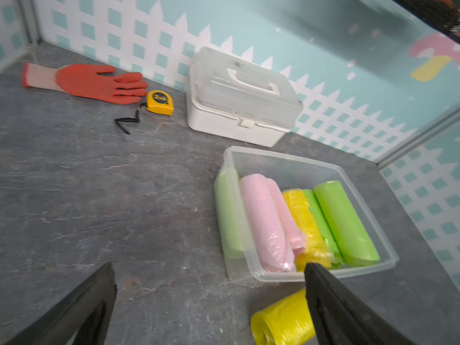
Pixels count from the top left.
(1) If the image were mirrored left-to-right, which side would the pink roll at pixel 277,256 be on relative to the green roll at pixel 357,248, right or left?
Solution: Right.
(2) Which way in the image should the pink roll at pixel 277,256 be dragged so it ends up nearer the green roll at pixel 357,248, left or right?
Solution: Right.
